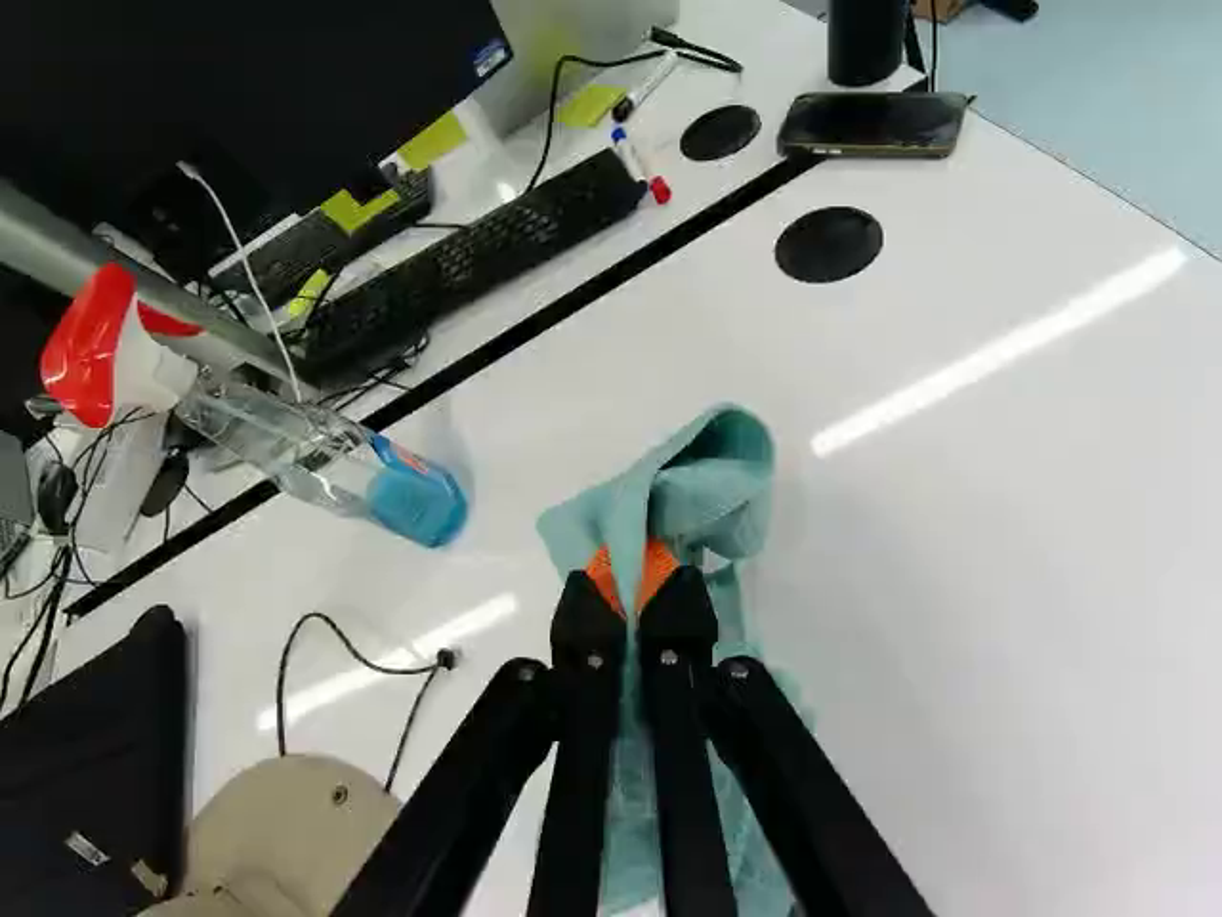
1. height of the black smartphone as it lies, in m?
Its top is 0.017 metres up.
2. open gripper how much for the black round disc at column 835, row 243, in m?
0.089 metres wide.
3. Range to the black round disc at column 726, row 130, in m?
Depth: 0.510 metres.
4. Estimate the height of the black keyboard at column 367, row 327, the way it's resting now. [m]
Its top is 0.039 metres up.
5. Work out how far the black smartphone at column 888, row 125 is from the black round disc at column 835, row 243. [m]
It's about 0.141 metres.
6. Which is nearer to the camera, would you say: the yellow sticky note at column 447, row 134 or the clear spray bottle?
Closer: the clear spray bottle
